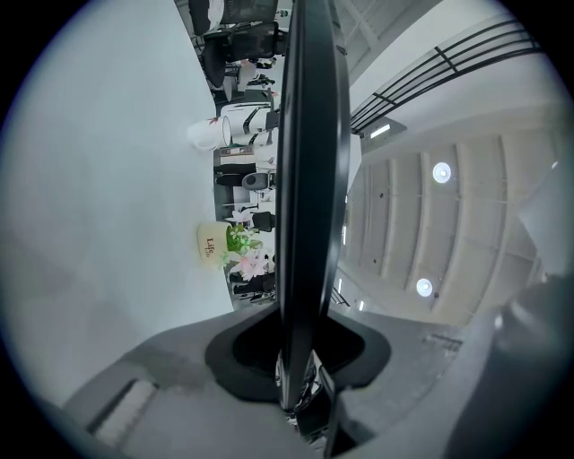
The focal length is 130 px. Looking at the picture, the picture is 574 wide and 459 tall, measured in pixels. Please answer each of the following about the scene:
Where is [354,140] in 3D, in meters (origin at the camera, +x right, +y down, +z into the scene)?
(1.678, -2.421, 2.942)

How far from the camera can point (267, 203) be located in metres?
2.909

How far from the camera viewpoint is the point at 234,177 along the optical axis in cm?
204.4

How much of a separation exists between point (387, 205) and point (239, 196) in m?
5.330

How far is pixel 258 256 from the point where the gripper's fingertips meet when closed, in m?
0.227

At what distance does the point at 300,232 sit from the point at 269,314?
54 millimetres

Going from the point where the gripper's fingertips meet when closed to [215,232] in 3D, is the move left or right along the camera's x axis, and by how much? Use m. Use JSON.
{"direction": "left", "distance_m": 0.194}

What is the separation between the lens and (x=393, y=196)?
437.2 cm

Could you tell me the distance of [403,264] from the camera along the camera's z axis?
4160 millimetres

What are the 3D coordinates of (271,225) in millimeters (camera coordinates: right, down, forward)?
(-420, -153, 2917)

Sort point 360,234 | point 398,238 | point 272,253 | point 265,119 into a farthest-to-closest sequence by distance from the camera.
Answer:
point 360,234 > point 398,238 > point 272,253 > point 265,119

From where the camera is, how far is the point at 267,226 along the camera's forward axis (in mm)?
2888

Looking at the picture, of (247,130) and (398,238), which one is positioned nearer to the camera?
(247,130)

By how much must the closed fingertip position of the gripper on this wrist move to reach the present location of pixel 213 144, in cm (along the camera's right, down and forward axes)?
(-17.0, -23.7, 12.1)

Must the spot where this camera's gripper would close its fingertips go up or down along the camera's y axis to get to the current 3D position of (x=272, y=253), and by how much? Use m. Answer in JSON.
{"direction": "down", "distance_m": 0.444}

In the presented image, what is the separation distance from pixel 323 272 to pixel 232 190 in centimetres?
315.7

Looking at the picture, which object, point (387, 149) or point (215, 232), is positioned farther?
point (387, 149)

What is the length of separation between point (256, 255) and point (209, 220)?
0.188m

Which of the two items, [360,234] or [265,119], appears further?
[360,234]

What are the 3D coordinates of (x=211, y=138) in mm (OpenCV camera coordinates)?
(-161, -192, 219)

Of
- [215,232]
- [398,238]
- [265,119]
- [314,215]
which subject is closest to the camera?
[314,215]

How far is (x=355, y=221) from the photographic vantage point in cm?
644.7

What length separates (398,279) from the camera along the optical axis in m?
4.294

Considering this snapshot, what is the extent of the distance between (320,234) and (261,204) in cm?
297.1

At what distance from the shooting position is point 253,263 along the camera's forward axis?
1.002ft

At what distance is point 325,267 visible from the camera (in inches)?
2.58

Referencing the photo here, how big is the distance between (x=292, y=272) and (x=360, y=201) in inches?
274.44
